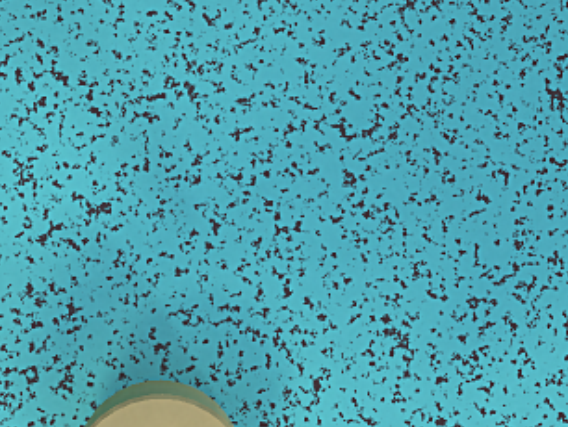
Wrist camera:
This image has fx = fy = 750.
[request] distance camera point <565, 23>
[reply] 8.2 in
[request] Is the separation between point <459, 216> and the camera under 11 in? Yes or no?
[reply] Yes
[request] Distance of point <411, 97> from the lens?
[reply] 7.8 in
